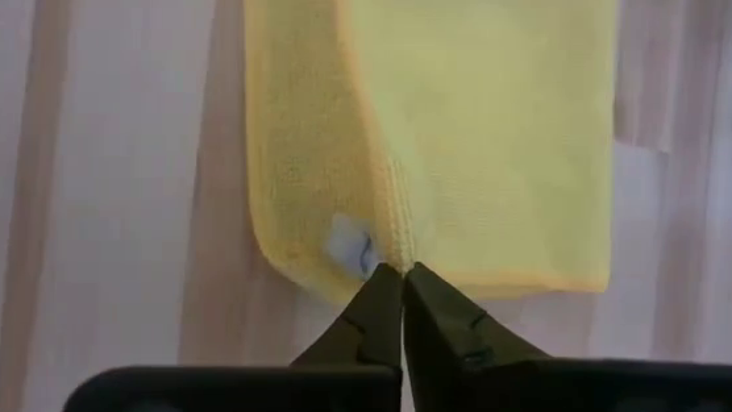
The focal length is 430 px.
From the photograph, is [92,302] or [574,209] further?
[574,209]

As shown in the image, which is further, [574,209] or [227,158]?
[574,209]

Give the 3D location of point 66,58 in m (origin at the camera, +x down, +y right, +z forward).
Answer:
(-0.039, -0.080, 0.111)

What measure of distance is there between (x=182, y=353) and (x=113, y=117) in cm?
7.1

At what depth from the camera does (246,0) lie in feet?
0.423

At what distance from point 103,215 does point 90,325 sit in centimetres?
3.1

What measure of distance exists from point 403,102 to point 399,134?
12 millimetres

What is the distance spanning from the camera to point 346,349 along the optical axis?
0.063 metres

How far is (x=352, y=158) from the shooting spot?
132 mm

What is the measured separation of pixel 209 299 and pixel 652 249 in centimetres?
20.8

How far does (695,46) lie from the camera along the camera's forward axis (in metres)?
0.224

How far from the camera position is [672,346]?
224mm

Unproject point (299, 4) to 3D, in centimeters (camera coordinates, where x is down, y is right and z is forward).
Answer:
(-6.2, -2.1, 13.2)

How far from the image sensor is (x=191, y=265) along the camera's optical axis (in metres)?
0.126

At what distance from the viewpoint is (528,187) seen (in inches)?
6.66

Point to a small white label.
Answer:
[349, 245]

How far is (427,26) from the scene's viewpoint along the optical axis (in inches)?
5.92

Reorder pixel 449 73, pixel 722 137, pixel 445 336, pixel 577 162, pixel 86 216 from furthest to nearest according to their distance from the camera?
pixel 722 137 → pixel 577 162 → pixel 449 73 → pixel 86 216 → pixel 445 336
